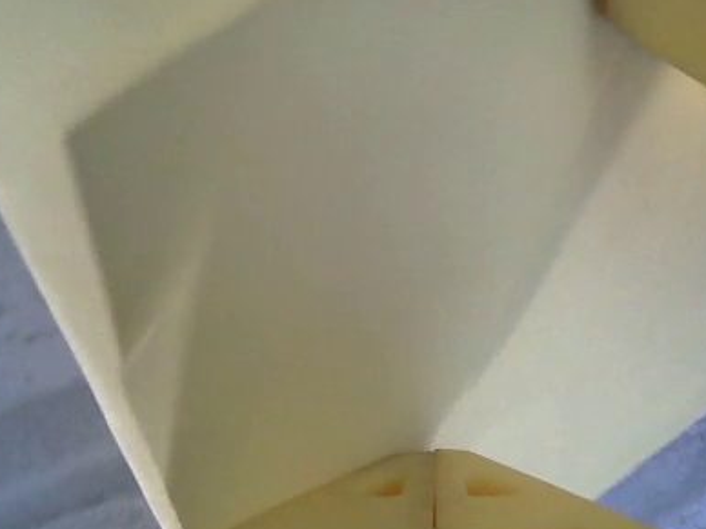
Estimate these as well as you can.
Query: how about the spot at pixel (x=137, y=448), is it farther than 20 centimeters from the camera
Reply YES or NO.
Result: NO
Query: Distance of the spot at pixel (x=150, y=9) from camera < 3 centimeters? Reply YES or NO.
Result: NO
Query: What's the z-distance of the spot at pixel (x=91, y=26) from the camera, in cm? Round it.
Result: 6 centimeters.
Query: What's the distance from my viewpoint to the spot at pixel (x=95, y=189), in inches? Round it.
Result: Maybe 3 inches.
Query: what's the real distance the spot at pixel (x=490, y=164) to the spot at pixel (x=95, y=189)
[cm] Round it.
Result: They're about 5 centimeters apart.
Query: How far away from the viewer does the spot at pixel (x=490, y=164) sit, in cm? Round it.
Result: Looks like 9 centimeters.
